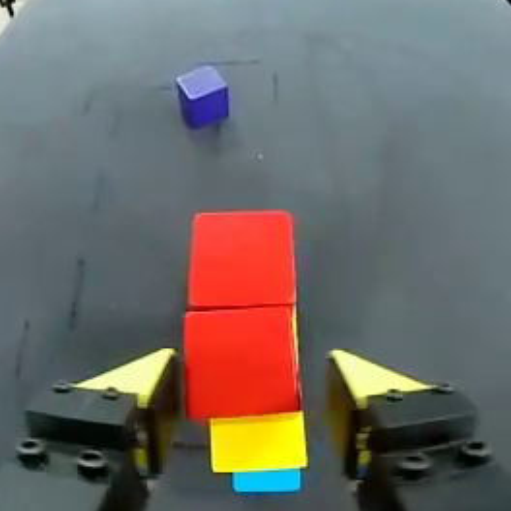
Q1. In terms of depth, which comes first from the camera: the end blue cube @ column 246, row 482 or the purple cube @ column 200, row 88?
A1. The end blue cube is the nearer one.

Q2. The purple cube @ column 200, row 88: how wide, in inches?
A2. Approximately 1.4 inches.

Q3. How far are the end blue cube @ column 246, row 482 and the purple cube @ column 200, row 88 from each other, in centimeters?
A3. I get 25.4 centimeters.

